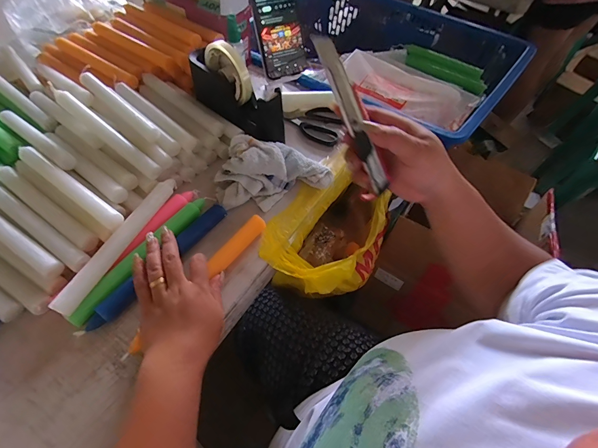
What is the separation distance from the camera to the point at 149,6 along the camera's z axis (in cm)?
63.6

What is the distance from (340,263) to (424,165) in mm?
223

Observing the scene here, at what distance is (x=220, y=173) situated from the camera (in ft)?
1.557

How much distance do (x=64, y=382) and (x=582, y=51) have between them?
8.224 feet

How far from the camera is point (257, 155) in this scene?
0.441m

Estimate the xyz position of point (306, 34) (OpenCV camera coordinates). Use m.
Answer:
(0.023, -0.591, 1.002)

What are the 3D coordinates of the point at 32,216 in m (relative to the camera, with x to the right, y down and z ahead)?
(-0.331, -0.009, 0.399)

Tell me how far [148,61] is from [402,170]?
0.499m

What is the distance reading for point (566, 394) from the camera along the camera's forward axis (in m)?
0.181

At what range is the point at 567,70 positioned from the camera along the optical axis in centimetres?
175.2

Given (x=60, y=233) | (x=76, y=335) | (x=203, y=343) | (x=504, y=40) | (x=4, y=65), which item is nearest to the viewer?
(x=203, y=343)

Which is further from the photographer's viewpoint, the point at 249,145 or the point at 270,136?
the point at 270,136

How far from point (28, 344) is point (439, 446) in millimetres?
403

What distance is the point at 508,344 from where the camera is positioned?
0.753ft

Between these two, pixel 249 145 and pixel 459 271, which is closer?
pixel 459 271

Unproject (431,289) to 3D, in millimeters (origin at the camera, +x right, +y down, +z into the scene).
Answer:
(257, 127, 625)

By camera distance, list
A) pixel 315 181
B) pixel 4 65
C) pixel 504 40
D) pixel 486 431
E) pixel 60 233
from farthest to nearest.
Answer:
pixel 504 40 > pixel 4 65 > pixel 315 181 > pixel 60 233 > pixel 486 431

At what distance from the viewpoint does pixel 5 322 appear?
1.146 ft

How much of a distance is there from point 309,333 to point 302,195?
0.740 ft

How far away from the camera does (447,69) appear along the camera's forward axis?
0.813 m

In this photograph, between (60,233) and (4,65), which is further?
(4,65)

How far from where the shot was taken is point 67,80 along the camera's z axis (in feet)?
1.763

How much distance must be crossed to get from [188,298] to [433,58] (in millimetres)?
838
